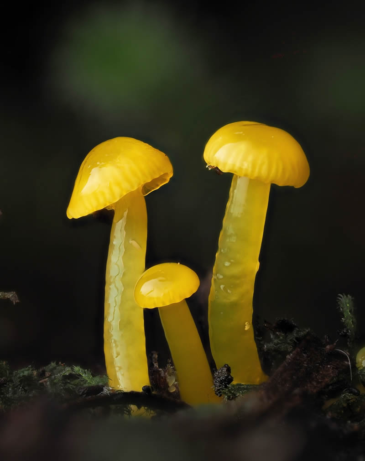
The distance of the mushroom cap at pixel (117, 175) from the small yellow mushroom at pixel (246, 234) is about 1.8 cm.
The scene depth at the moss sprig at pixel (347, 317) is 8.0 cm.
Along the camera's viewing axis, the small yellow mushroom at pixel (246, 234) is 8.2 cm out.
From the lens, the mushroom cap at pixel (117, 175) is about 7.8 cm away.
Of the twig at pixel (128, 400) and point (325, 314), nearest the camera position is the twig at pixel (128, 400).
distance from the twig at pixel (128, 400) to the moss sprig at pixel (347, 317) is roughly 2.9 cm
From the look of it, point (137, 368) is 8.3 cm from the camera.
Point (60, 30) has a depth from the camera of 9.3 cm.
